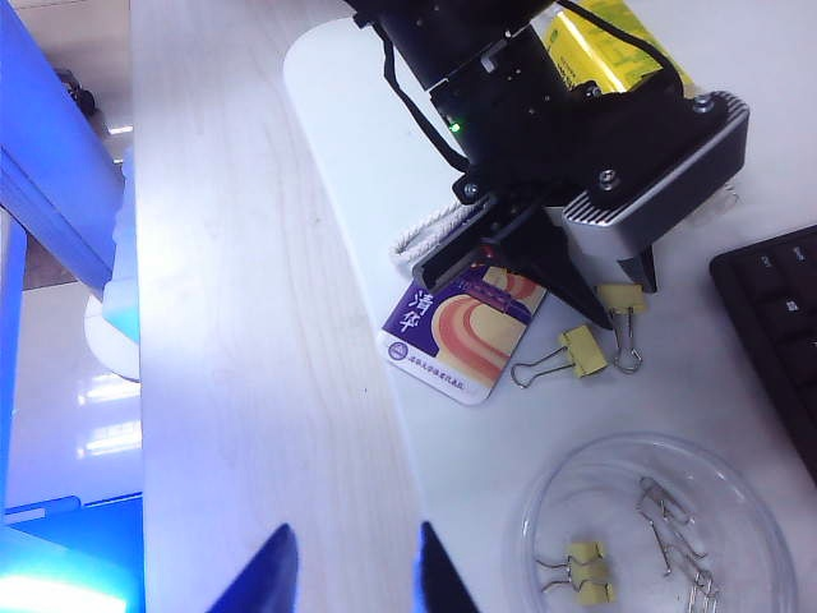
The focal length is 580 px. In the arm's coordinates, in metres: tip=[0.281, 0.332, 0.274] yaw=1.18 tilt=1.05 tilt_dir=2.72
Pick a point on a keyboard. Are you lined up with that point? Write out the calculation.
Keyboard: at (764, 280)
Going straight down, the gripper lands at: (379, 593)
Gap right in the picture ≈ 0.202 m
Gap up in the picture ≈ 0.153 m
Picture right, in the arm's axes = (cos(yaw), sin(yaw)) = (cos(1.18), sin(1.18)) = (0.381, 0.925)
Picture up, in the arm's axes = (-sin(yaw), cos(yaw)) = (-0.925, 0.381)
Move = gap right × picture right + gap up × picture up = 0.202 × (0.381, 0.925) + 0.153 × (-0.925, 0.381) = (-0.065, 0.245) m
Target = tip + move = (0.281, 0.332) + (-0.065, 0.245) = (0.216, 0.577) m
Length of the move = √((-0.065)² + 0.245²) = 0.253 m
Lined up (within 0.02 m)? 0.253 ≥ 0.02, so no
